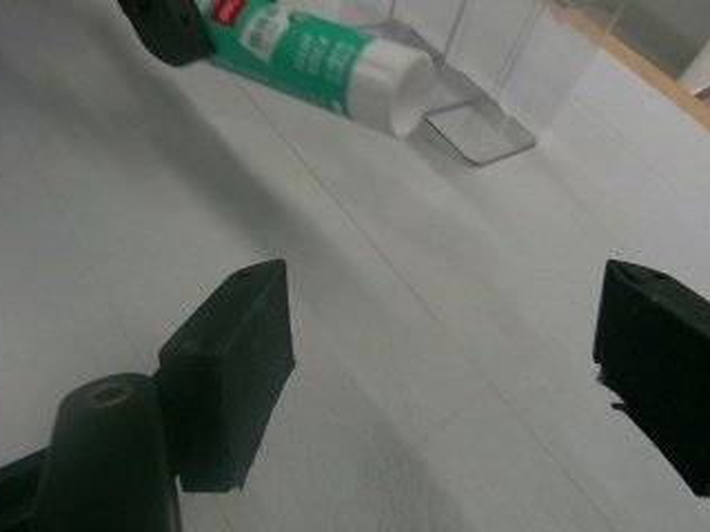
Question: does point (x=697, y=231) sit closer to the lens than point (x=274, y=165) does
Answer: No.

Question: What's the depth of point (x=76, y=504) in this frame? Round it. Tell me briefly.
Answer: Somewhere near 5 centimeters.

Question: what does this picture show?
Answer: it's a close-up from a gripper's camera of a white surface, with a green glue stick and a clear plastic container near the top.

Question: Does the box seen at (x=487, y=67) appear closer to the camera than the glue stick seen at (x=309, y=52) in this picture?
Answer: No.

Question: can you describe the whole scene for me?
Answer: a white surface with thin lines on it fills most of the view, with dark gripper fingers at the left and right. near the top, a green and white glue stick looks like it's held by another dark gripper finger or clamp, next to a clear plastic container. a strip of wood-coloured edging runs across the top right corner.

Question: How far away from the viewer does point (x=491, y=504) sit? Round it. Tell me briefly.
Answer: It's 14 centimeters away.

